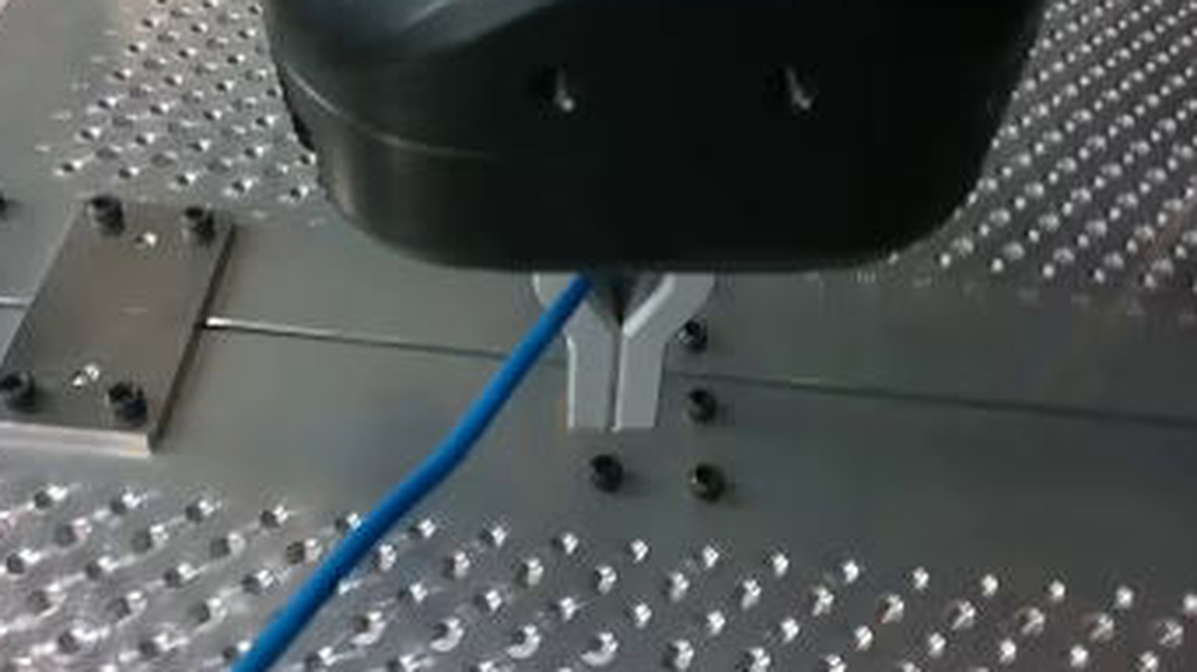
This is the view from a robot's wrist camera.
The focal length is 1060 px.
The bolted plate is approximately 0.05 m in width.
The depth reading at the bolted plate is 0.33 m.
